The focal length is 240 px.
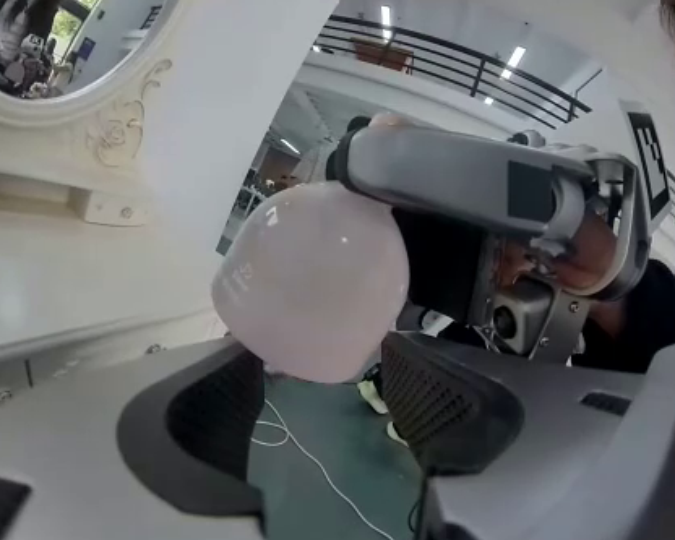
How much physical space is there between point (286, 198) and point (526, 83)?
4418mm

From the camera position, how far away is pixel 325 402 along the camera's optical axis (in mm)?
1376

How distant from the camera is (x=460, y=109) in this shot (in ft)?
7.394

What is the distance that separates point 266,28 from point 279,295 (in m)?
0.974

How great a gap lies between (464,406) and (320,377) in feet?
0.169

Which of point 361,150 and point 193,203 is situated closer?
point 361,150

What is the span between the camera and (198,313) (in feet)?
1.408

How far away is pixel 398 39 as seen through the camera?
240.8cm

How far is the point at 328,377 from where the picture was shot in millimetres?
94

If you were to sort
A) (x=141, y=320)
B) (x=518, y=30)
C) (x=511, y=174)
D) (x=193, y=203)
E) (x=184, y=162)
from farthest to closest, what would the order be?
(x=518, y=30) > (x=193, y=203) > (x=184, y=162) > (x=141, y=320) > (x=511, y=174)

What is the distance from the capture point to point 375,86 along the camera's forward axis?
8.036 ft

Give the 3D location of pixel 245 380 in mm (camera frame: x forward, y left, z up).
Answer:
(88, 33, -42)

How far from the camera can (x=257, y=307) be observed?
0.277 feet

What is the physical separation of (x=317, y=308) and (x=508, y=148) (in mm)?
84

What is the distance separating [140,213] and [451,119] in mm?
3033

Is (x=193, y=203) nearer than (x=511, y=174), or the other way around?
(x=511, y=174)

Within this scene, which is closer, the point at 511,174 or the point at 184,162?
the point at 511,174

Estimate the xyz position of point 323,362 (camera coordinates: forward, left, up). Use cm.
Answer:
(9.1, 0.5, -3.4)

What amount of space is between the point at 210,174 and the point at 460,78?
341.5 cm

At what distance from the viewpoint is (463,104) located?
7.320 ft

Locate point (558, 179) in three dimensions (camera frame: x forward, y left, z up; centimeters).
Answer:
(6.4, -7.8, 2.7)

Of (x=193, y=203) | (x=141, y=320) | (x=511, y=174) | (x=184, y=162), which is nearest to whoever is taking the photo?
(x=511, y=174)

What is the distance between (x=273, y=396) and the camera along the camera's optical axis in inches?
48.33
